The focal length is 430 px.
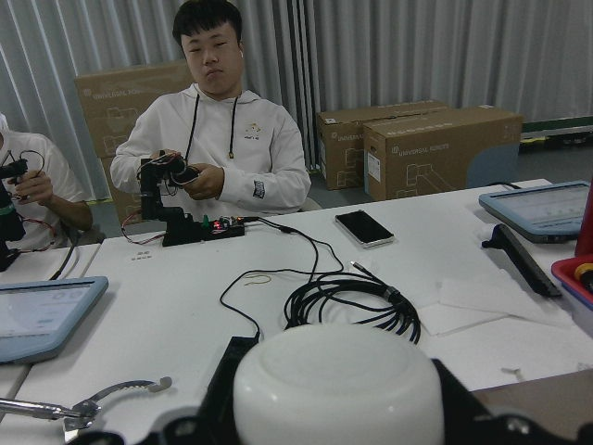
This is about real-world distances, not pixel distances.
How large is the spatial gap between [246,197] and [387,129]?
1.644 m

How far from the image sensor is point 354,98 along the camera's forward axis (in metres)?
3.280

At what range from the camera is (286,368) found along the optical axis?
0.116m

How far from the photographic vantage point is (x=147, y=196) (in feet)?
3.368

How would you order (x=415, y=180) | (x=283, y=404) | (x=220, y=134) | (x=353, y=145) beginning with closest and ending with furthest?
1. (x=283, y=404)
2. (x=220, y=134)
3. (x=415, y=180)
4. (x=353, y=145)

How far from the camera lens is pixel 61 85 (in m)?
2.911

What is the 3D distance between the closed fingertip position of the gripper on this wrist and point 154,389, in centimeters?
55.4

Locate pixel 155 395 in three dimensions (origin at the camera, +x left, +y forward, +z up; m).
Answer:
(0.209, 0.627, -0.252)

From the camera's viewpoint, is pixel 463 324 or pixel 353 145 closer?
pixel 463 324

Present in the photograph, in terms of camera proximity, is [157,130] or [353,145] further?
[353,145]

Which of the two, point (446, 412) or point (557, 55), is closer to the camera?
point (446, 412)

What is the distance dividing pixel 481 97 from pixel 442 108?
0.568 m

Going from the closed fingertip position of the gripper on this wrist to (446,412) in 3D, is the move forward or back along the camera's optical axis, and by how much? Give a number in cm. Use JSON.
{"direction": "back", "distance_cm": 3.3}

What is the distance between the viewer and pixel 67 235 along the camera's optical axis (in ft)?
4.711

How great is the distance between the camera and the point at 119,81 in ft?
8.299

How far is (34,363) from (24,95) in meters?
2.846

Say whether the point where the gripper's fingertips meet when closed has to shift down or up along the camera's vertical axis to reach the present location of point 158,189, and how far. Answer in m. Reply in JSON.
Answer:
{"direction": "up", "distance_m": 0.138}

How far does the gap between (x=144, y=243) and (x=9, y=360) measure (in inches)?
16.47

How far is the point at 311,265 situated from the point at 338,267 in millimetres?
56

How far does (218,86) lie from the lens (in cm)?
132.4

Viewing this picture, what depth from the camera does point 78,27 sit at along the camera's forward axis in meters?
2.776

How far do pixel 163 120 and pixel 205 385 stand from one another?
38.17 inches

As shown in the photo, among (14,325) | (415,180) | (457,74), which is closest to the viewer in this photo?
(14,325)

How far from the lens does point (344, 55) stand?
3.135m

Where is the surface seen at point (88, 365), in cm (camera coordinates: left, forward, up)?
(33.7, 68.9, -22.9)

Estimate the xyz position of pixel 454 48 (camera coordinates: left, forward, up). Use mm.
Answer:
(-1162, 3206, 1295)

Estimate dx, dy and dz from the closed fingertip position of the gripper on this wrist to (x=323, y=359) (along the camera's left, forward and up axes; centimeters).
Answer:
(0.5, -4.0, 1.9)
